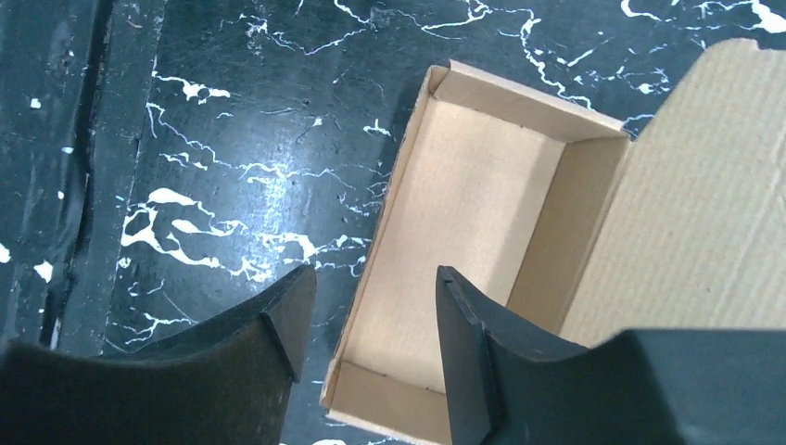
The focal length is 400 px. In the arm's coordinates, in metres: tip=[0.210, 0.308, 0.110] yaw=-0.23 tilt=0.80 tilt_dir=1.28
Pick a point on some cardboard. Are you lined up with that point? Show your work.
Cardboard: pixel (613, 234)
Where the gripper would land if lowered straight down: (369, 244)
Offset right in the picture ~ 0.112 m
Offset up in the picture ~ 0.010 m
Picture right, in the arm's axes = (cos(yaw), sin(yaw)) = (cos(-0.23), sin(-0.23)) = (0.974, -0.228)
Picture up, in the arm's axes = (-sin(yaw), cos(yaw)) = (0.228, 0.974)
Move = offset right * picture right + offset up * picture up = 0.112 * (0.974, -0.228) + 0.010 * (0.228, 0.974) = (0.111, -0.016) m
Target = tip + move = (0.210, 0.308) + (0.111, -0.016) = (0.321, 0.292) m
Length of the move = sqrt(0.111**2 + (-0.016)**2) = 0.112 m
Lined up (within 0.02 m)? 0.112 >= 0.02, so no
